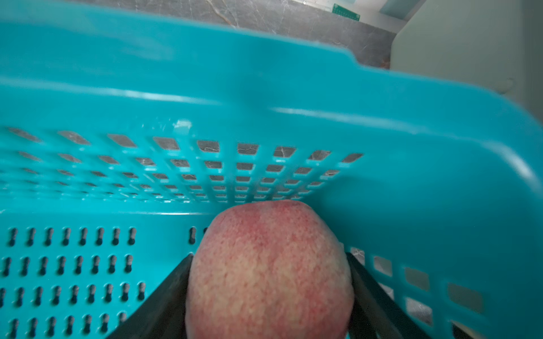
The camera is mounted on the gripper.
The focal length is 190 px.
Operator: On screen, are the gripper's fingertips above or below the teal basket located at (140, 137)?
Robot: below
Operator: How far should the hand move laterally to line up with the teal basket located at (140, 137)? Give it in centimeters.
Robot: 3.5 centimeters left
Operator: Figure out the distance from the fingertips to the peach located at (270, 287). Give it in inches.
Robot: 1.2 inches
